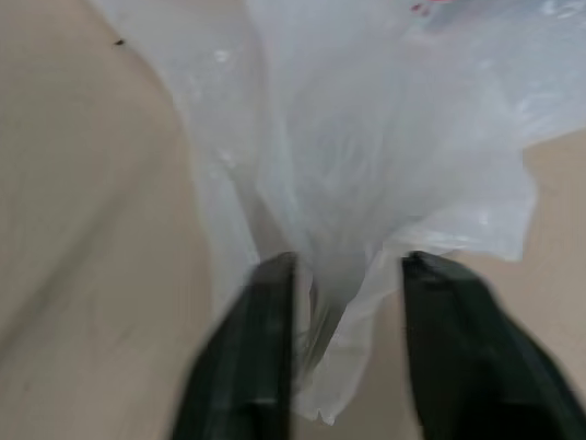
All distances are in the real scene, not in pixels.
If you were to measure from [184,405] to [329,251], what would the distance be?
0.174 feet

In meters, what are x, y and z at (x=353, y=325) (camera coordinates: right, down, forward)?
(0.014, 0.024, 0.098)

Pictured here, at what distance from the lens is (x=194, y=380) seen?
2.46 inches

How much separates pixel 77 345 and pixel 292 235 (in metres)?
0.062

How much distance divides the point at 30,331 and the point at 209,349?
0.245ft

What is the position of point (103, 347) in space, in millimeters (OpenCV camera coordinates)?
(-48, 33, 110)

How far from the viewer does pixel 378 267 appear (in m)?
0.102

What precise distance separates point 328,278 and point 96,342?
0.204ft

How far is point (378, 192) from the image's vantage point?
110 millimetres

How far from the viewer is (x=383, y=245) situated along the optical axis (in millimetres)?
104

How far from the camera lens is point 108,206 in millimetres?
127

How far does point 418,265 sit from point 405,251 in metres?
0.017

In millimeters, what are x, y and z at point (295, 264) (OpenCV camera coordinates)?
(1, 9, 88)

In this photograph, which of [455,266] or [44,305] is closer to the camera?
[455,266]

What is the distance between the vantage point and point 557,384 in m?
0.063

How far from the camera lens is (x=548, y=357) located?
0.215ft

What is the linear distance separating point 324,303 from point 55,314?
7.2cm

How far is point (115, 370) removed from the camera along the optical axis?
0.352ft

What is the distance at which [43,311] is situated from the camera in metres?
0.116
